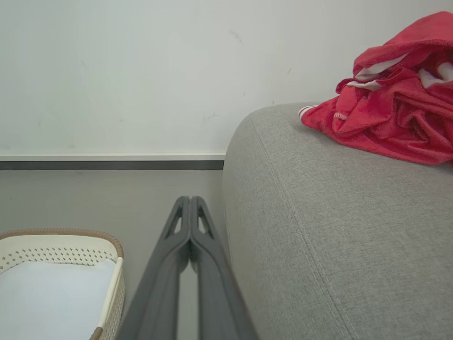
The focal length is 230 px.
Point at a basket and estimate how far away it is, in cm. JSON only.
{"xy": [32, 250], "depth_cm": 48.4}
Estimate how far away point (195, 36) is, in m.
0.597
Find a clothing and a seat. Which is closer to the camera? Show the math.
Clothing: pixel (406, 109), depth: about 24.9 cm
Seat: pixel (339, 227), depth: about 22.2 cm
Compare the depths: 22.2 < 24.9
Closer: seat
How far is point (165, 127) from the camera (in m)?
0.764
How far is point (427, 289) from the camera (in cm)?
16.3
